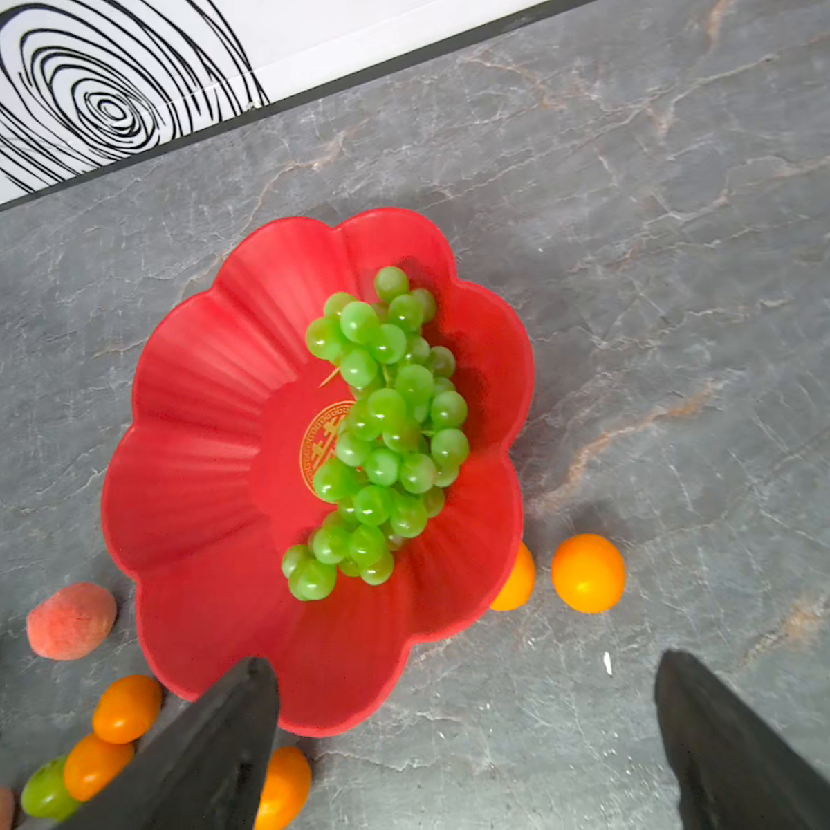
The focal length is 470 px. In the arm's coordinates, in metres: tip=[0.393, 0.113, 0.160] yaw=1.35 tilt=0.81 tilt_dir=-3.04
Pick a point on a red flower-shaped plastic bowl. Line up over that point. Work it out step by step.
Red flower-shaped plastic bowl: at (209, 503)
Where the gripper would land: (555, 608)
Error right in the image ≈ -0.211 m
Error up in the image ≈ 0.055 m
Image right, in the arm's axes = (cos(yaw), sin(yaw)) = (cos(1.35), sin(1.35)) = (0.219, 0.976)
Image up, in the arm's axes = (-sin(yaw), cos(yaw)) = (-0.976, 0.219)
Move = error right × image right + error up × image up = -0.211 × (0.219, 0.976) + 0.055 × (-0.976, 0.219) = (-0.100, -0.194) m
New position = tip + move = (0.393, 0.113) + (-0.100, -0.194) = (0.293, -0.081) m
Length of the move = √((-0.100)² + (-0.194)²) = 0.218 m
Lined up already (within 0.02 m)? 0.218 ≥ 0.02, so no
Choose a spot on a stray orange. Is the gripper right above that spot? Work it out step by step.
Stray orange: at (98, 759)
Where the gripper would land: (555, 608)
Error right in the image ≈ -0.257 m
Error up in the image ≈ -0.078 m
Image right, in the arm's axes = (cos(yaw), sin(yaw)) = (cos(1.35), sin(1.35)) = (0.219, 0.976)
Image up, in the arm's axes = (-sin(yaw), cos(yaw)) = (-0.976, 0.219)
Move = error right × image right + error up × image up = -0.257 × (0.219, 0.976) + (-0.078) × (-0.976, 0.219) = (0.020, -0.268) m
New position = tip + move = (0.393, 0.113) + (0.020, -0.268) = (0.413, -0.155) m
Length of the move = √(0.020² + (-0.268)²) = 0.269 m
Lined up (within 0.02 m)? 0.269 ≥ 0.02, so no
